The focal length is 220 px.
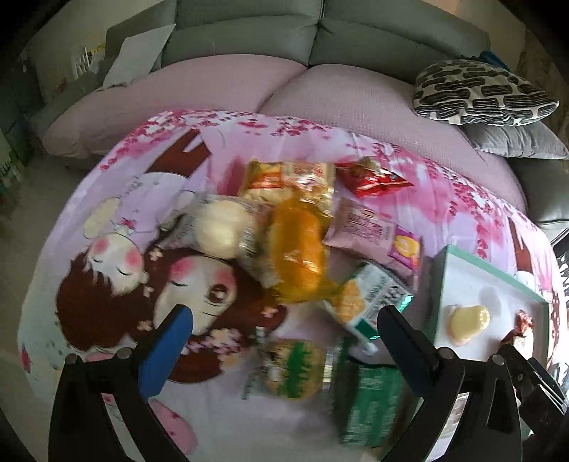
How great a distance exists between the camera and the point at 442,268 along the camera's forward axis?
174 millimetres

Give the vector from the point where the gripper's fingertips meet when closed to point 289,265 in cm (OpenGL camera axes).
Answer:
(0.5, 2.0, -2.6)

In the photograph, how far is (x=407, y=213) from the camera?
0.781ft

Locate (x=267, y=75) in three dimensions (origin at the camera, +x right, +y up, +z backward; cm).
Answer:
(-4.8, 50.6, -51.1)

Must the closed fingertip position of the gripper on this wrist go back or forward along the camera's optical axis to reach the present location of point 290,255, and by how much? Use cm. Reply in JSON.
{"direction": "forward", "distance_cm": 2.6}

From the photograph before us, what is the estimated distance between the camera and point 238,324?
0.177 meters

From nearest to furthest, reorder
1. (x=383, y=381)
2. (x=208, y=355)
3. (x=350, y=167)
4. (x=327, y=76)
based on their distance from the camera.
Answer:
(x=383, y=381), (x=208, y=355), (x=350, y=167), (x=327, y=76)

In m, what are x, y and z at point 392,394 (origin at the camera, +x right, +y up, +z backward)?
(0.086, -0.118, -0.126)

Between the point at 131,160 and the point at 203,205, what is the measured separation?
0.216m

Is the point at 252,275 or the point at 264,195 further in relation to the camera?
the point at 264,195

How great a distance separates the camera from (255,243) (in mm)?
181

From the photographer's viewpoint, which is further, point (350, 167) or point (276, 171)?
point (350, 167)

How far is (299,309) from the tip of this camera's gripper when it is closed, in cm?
6.1

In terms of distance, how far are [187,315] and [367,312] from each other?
133 millimetres

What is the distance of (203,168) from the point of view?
0.253 metres

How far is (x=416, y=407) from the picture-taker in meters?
0.113

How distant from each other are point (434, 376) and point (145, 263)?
0.249 meters

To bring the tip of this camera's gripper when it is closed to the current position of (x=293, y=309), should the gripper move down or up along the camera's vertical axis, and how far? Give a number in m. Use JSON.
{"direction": "down", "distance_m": 0.022}

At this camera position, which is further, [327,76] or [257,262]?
[327,76]

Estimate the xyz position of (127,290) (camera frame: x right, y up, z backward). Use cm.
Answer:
(-16.3, -4.8, -18.2)

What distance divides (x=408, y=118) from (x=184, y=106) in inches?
20.16

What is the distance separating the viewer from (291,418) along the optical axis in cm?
13.8

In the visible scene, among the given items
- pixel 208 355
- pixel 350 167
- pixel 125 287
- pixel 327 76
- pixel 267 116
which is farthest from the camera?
pixel 327 76

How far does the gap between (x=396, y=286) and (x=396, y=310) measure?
8.4 cm

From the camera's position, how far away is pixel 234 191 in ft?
0.786

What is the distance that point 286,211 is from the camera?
0.177 metres

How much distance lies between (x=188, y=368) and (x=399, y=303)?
0.190 metres
